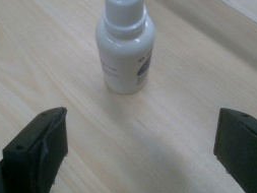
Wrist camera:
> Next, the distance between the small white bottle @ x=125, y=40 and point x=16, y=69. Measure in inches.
3.7
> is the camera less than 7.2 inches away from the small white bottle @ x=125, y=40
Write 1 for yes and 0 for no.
1
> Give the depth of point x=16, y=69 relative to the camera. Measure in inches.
6.2
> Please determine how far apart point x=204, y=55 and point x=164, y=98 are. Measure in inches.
1.8
